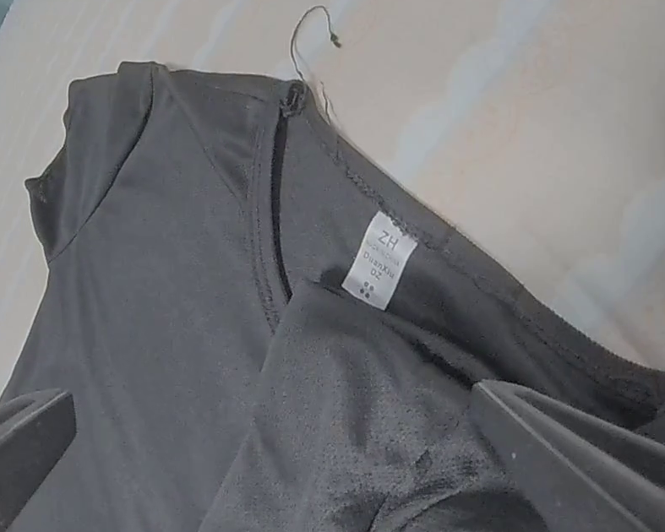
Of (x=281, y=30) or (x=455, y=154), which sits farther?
(x=281, y=30)

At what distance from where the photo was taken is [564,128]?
0.13m

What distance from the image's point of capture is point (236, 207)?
197mm

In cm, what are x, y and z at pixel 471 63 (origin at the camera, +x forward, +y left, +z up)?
(14.4, -5.2, 7.0)

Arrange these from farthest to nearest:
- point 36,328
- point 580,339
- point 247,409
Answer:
point 36,328 > point 247,409 > point 580,339

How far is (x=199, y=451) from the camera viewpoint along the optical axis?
19.6cm

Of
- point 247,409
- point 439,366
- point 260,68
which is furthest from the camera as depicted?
point 260,68

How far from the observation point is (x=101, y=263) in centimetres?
26.7

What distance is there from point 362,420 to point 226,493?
3.01 inches

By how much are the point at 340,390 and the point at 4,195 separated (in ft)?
1.90

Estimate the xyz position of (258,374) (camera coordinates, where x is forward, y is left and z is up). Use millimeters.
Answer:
(179, 29, -45)

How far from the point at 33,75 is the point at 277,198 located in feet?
1.85

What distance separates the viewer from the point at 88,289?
274mm

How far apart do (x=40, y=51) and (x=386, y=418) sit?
2.191 ft

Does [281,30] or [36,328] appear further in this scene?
[36,328]

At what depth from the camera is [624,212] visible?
116mm

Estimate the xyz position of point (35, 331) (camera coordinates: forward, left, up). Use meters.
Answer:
(0.327, 0.251, -0.066)

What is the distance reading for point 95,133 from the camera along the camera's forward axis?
0.962 ft

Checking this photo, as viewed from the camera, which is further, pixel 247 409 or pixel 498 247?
pixel 247 409

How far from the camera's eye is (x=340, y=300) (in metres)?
0.16

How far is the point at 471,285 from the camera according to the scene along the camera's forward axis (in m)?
0.14

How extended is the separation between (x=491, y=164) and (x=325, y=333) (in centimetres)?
8.0

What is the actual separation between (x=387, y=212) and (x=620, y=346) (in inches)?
3.34
